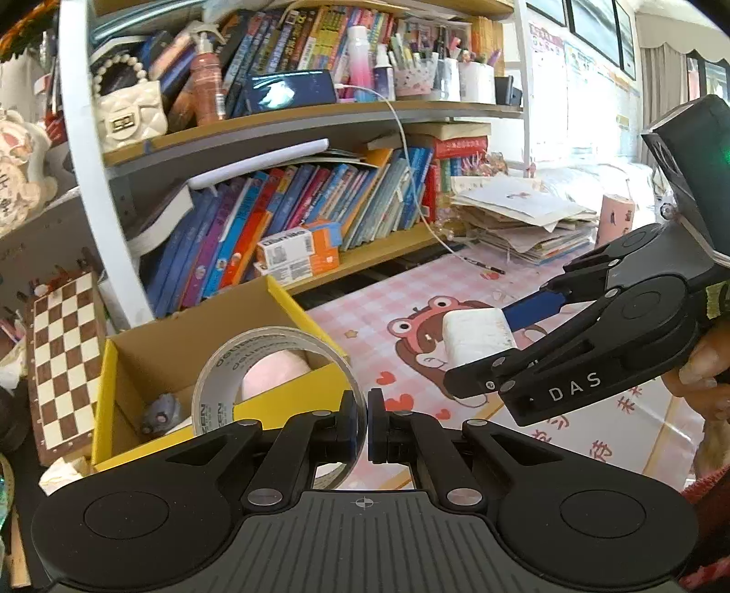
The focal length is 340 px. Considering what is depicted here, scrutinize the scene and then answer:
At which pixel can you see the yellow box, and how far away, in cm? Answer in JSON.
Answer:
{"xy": [291, 400], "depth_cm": 26.5}

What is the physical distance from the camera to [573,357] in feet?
0.36

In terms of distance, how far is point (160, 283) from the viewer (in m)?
0.49

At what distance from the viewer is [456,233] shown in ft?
2.38

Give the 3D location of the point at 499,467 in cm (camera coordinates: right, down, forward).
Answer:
(3.0, 3.5, 6.8)

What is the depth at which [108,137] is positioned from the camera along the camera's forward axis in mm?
305

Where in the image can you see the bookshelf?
(319, 119)

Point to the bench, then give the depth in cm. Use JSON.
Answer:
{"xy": [638, 433], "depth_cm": 28.3}

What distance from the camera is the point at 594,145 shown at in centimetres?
158.6

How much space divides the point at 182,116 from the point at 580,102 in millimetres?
1952

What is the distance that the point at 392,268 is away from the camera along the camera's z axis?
83.3cm

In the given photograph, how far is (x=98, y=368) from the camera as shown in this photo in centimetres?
33.8

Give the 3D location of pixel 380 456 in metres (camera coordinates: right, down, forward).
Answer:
(0.004, 0.044, 0.100)

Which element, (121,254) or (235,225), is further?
(235,225)

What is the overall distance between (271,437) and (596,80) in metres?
2.44

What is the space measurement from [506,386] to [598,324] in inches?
1.77

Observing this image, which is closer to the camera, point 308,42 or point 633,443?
point 633,443

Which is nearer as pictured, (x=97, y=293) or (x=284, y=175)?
(x=97, y=293)

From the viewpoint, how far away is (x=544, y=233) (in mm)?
622

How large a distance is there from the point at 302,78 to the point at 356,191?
0.25 m
